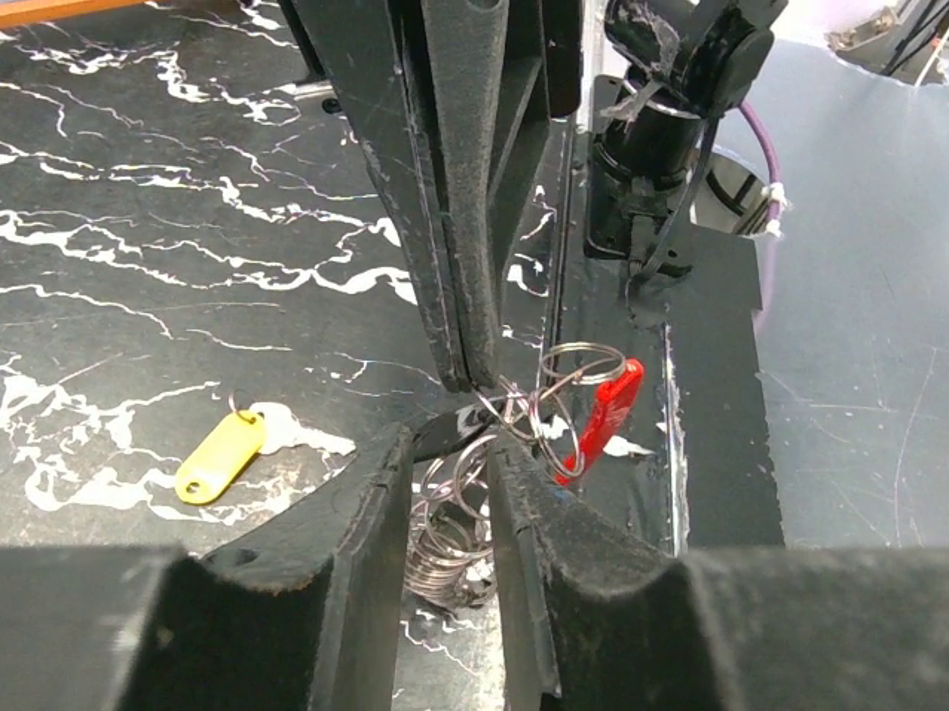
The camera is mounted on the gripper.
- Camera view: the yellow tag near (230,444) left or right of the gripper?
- Left
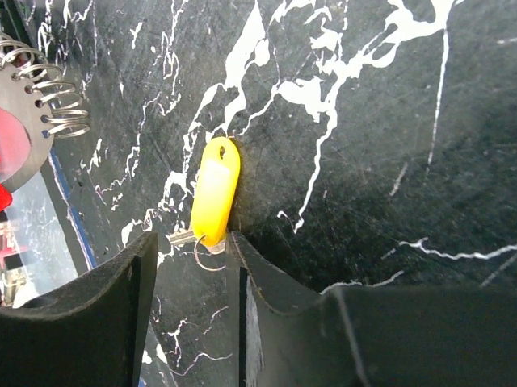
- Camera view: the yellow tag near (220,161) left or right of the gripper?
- Right
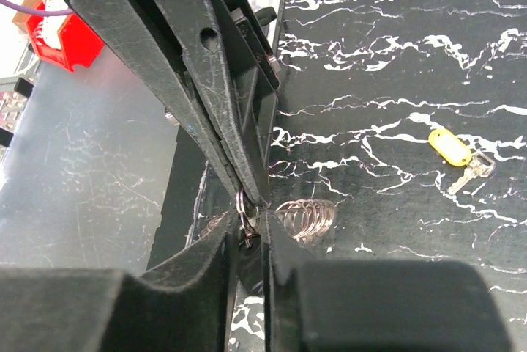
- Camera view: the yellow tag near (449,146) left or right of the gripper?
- Right
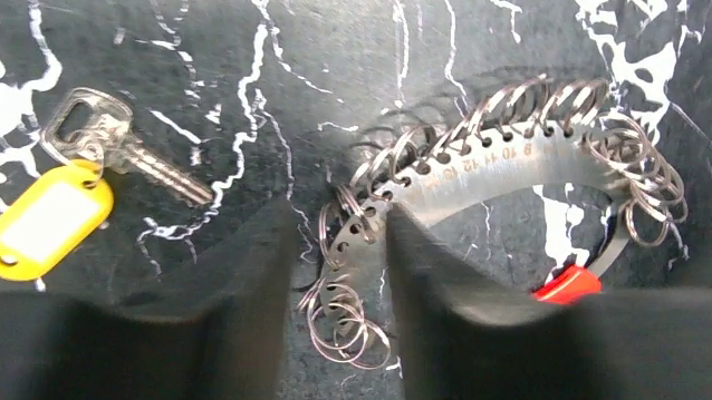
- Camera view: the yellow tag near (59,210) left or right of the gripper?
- Left
